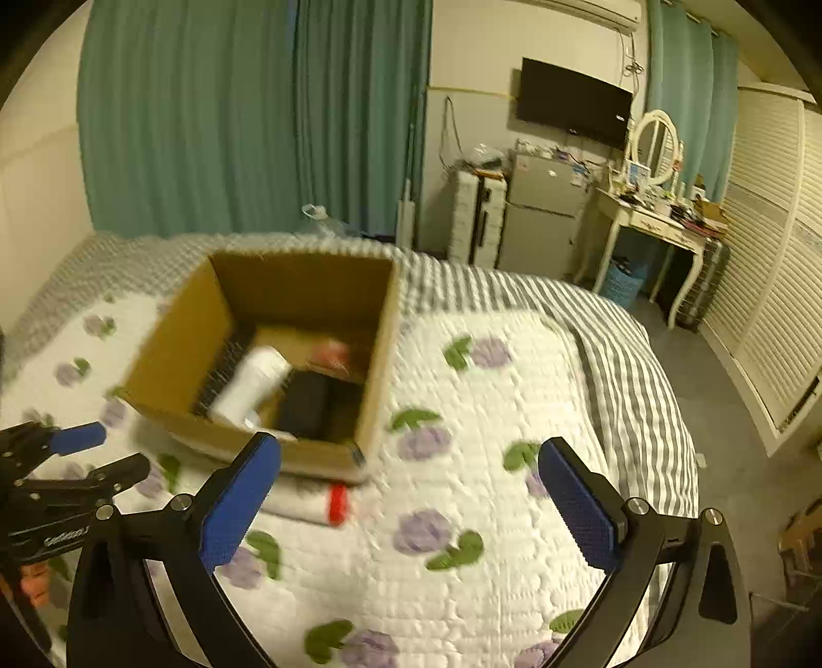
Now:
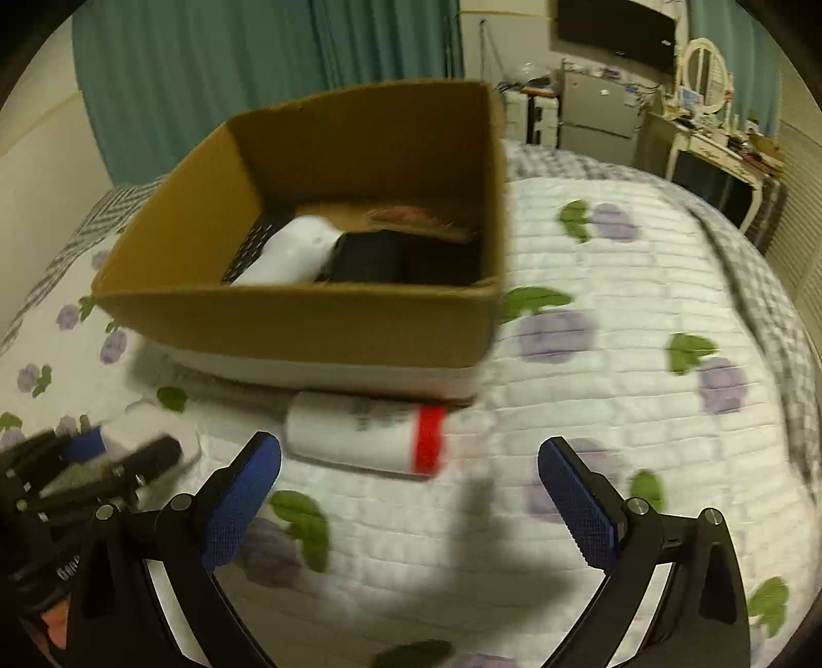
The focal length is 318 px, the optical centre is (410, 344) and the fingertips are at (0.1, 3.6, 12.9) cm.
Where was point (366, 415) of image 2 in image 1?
[302, 488]
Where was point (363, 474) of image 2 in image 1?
[301, 522]
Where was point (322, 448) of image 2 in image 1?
[278, 506]
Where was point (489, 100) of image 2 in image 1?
[391, 275]
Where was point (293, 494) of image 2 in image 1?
[259, 532]
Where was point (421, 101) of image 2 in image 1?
[351, 270]
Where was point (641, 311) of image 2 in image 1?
[496, 424]
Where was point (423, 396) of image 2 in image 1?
[333, 480]
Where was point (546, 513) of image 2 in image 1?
[406, 550]
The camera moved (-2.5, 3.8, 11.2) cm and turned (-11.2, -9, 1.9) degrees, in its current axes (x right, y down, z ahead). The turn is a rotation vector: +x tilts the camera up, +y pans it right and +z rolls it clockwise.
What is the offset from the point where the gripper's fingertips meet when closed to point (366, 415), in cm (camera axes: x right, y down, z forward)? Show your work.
In image 1: (302, 488)
Lens distortion: too large to triangulate
Depth ≈ 14.2 cm
Right of the camera = (x - centre x) * depth / focal length = (366 - 410) * 14.2 / 318 = -2.0 cm
Down from the camera = (y - centre y) * depth / focal length = (415 - 344) * 14.2 / 318 = 3.2 cm
From the fingertips = (right, down, depth) - fingertips = (-2.0, 3.2, 14.2) - (0.1, 3.6, 12.9) = (-2.1, -0.4, 1.3) cm
Between the fingers? maybe
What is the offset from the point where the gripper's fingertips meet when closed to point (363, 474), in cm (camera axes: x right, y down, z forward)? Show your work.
In image 1: (301, 522)
Lens distortion: too large to triangulate
Depth ≈ 14.9 cm
Right of the camera ≈ -2.3 cm
Down from the camera ≈ 6.5 cm
From the fingertips = (right, down, depth) - fingertips = (-2.3, 6.5, 14.9) - (0.1, 3.6, 12.9) = (-2.4, 2.9, 2.0) cm
Between the fingers? no
